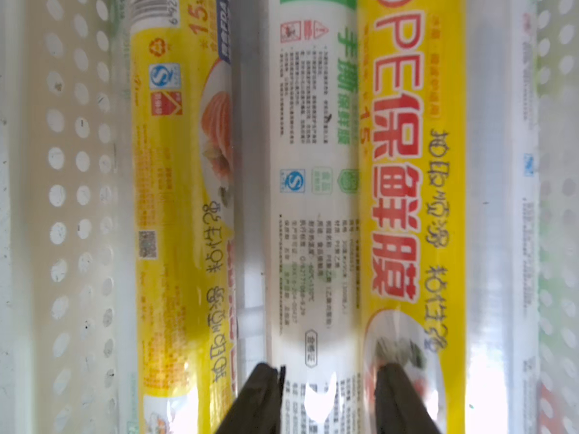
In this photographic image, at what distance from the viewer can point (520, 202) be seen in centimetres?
12.1

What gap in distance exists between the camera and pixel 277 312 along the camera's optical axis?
0.14 metres

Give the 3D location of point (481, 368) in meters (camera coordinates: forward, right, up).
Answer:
(0.132, 0.081, -0.059)

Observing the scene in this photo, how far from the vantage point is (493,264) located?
126 mm

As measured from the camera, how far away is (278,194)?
0.13m

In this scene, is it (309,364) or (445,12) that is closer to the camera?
(445,12)

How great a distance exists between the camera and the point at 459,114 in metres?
0.11

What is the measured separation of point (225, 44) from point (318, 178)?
0.231ft

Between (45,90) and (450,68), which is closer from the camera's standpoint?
(450,68)

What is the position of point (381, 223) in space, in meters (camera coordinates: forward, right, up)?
(0.117, 0.034, -0.002)

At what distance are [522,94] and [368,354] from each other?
0.12m

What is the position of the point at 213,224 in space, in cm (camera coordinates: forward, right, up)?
(14.0, -3.0, -0.2)

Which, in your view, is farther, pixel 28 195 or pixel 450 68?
pixel 28 195

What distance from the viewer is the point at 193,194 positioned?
135mm

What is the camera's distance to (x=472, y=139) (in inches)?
4.80

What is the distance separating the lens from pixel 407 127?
4.30 inches

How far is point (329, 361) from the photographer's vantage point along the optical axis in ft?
0.43

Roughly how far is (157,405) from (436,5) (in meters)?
0.17

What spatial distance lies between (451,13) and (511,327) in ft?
0.39

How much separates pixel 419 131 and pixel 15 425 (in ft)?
0.94

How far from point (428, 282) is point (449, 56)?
7.4 centimetres
